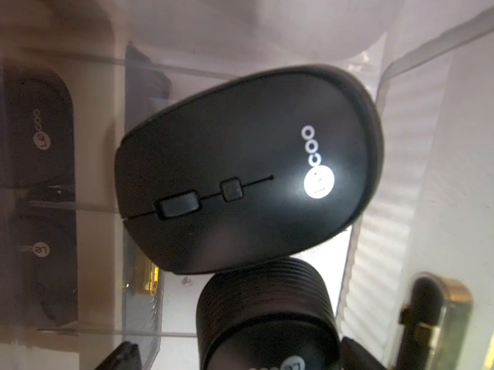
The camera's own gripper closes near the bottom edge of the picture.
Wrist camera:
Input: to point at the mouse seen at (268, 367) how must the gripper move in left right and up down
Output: The offset is 0.5in right and 0.0in down.
